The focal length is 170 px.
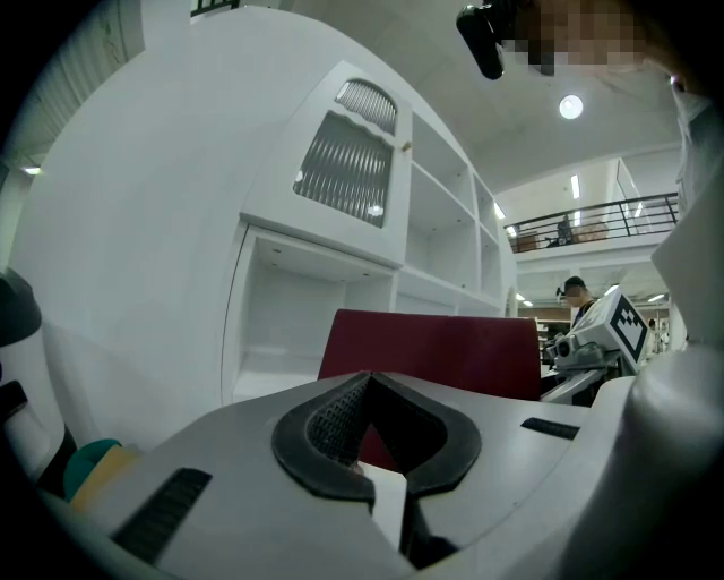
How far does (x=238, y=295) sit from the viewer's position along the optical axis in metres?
0.200

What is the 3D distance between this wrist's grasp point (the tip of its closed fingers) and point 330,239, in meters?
0.208

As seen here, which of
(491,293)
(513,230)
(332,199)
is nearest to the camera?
(332,199)

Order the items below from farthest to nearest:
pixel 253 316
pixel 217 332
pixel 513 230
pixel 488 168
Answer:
1. pixel 513 230
2. pixel 488 168
3. pixel 253 316
4. pixel 217 332

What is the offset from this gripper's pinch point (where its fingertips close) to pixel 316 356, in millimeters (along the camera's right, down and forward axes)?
(-151, 143, 360)

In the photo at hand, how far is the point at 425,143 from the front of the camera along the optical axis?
566 millimetres

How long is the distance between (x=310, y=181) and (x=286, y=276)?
0.271 m

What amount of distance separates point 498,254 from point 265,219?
0.956 m

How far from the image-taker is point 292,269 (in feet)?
1.313

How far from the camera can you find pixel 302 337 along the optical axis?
1.495ft

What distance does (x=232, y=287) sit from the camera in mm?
196

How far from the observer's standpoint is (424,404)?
65 millimetres

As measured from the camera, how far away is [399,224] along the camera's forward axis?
33.7 cm

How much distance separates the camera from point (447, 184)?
28.53 inches

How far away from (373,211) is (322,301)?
0.969 feet

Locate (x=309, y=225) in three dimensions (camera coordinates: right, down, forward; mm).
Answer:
(-84, -95, 241)

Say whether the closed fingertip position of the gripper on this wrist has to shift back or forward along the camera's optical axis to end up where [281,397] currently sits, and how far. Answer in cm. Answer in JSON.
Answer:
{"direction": "back", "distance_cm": 3.7}

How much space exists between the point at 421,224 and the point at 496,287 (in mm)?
475

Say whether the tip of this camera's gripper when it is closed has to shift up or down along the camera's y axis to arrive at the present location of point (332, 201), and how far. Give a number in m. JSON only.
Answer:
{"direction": "up", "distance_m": 0.202}

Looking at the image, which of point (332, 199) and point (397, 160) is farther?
point (397, 160)

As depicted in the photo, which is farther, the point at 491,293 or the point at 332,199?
the point at 491,293

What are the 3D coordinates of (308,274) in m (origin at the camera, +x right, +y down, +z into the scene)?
(-0.154, -0.039, 0.448)

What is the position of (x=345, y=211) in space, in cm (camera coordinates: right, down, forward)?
(-3.4, -13.5, 27.9)

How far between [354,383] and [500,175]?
5039 millimetres

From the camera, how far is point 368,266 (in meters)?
0.314

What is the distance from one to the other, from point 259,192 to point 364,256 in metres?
0.197

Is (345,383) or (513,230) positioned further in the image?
(513,230)
